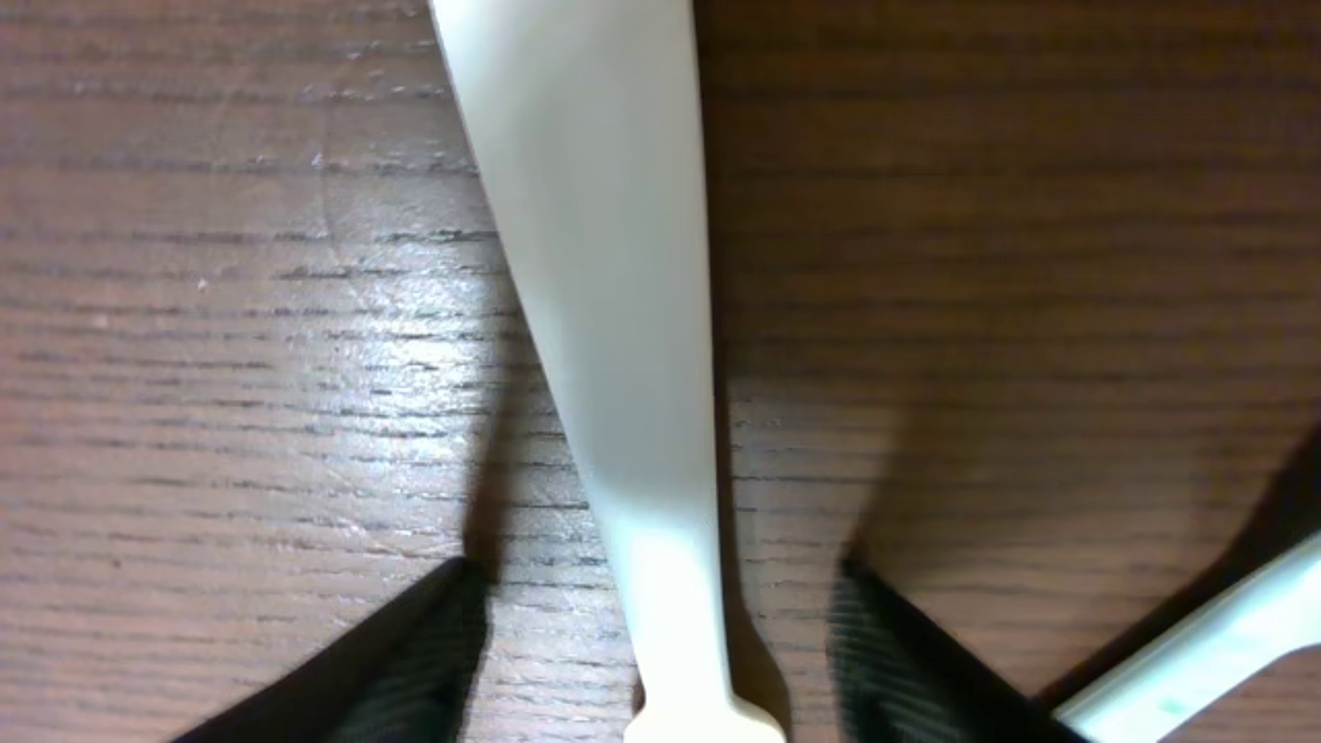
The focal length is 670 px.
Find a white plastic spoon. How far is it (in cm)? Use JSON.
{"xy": [1260, 622], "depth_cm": 8.6}
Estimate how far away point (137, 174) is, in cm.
7.4
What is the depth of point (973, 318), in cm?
7.6
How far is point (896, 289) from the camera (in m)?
0.075
